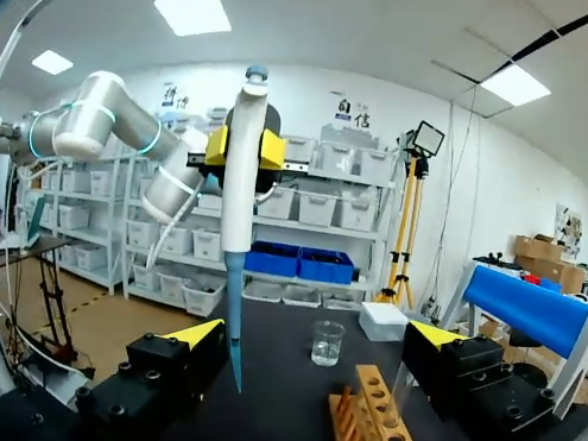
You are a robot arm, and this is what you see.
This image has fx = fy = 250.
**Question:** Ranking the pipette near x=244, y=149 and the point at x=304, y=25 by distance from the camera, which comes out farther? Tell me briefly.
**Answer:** That's the point at x=304, y=25.

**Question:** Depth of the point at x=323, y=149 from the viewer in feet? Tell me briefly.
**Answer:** 6.3 feet.

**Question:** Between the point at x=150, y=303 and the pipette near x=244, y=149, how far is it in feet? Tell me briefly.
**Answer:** approx 8.1 feet

